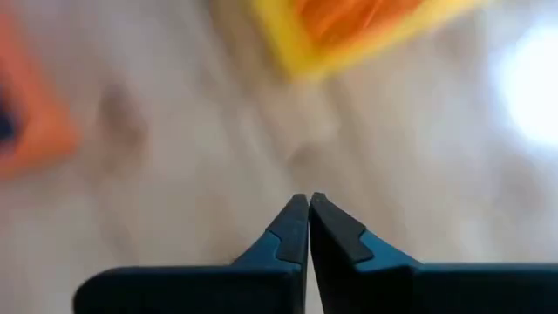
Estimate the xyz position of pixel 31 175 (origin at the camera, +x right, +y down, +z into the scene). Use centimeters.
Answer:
(-12.5, 0.9, 13.9)

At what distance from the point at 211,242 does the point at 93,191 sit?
0.066m

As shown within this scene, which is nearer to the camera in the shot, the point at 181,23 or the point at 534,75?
the point at 181,23

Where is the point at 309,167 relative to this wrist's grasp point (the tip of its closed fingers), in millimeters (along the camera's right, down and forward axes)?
(4, -13, 55)

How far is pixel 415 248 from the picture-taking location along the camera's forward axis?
0.566ft

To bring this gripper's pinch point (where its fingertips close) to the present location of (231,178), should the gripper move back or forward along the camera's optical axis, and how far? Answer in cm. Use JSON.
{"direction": "forward", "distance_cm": 4.7}

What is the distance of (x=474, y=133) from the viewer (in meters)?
0.183

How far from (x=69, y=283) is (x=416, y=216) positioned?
194 millimetres

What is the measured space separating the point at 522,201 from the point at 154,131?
0.771ft

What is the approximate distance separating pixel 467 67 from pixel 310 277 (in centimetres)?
16.7

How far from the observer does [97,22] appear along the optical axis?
0.148 metres

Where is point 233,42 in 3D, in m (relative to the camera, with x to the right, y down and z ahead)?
(-0.029, -0.065, 0.159)

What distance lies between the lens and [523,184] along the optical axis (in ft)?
0.615

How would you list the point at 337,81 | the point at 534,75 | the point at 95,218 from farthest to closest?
the point at 534,75
the point at 337,81
the point at 95,218

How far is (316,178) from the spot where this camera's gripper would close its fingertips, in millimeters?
56

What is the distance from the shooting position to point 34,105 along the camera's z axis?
10.3cm

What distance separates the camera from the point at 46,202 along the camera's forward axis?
0.140 metres

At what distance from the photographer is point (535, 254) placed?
0.612ft

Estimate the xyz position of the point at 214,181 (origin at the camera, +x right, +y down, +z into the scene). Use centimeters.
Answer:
(-3.8, 1.3, 15.4)

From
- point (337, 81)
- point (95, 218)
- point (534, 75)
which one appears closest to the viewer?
point (95, 218)

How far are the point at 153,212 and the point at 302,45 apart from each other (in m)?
0.121

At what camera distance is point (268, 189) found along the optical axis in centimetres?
15.9

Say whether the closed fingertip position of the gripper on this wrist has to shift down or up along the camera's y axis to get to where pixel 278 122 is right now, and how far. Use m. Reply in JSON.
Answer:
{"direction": "up", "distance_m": 0.038}

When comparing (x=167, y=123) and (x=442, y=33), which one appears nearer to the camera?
(x=167, y=123)

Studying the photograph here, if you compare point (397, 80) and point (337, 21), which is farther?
point (397, 80)

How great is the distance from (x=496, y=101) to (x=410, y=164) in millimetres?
77

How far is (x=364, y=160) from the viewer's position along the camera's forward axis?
6.68 inches
